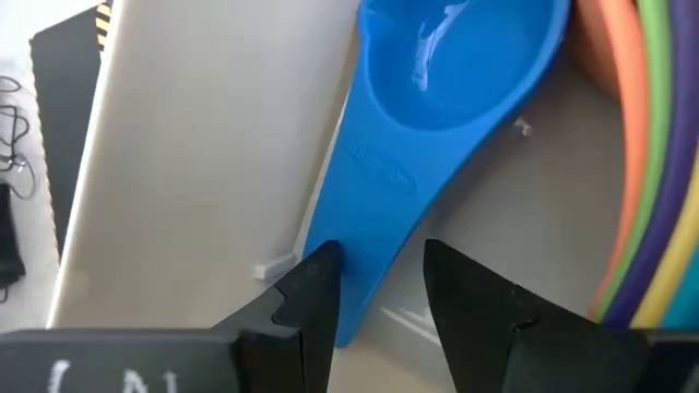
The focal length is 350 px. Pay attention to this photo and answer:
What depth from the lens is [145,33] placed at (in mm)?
77

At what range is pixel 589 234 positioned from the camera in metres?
0.09

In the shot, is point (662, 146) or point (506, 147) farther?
point (506, 147)

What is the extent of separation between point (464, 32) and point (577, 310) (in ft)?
0.26

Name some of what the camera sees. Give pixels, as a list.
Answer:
- blue measuring cup [437,131]

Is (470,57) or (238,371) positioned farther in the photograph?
(470,57)

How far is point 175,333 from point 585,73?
103mm

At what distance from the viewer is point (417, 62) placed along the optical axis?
0.10m

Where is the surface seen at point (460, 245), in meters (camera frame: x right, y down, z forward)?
(0.032, 0.013, 0.104)

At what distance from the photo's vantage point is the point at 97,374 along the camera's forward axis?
0.120ft

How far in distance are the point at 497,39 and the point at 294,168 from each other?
70 millimetres

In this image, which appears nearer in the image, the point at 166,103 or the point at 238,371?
the point at 238,371

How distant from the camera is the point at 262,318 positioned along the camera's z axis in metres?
0.06

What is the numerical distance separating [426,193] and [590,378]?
1.99 inches

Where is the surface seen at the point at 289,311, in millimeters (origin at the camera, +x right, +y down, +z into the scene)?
(-11, 20, 64)

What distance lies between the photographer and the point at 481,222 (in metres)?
0.10

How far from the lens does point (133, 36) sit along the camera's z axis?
75 millimetres

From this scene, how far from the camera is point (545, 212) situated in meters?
0.10
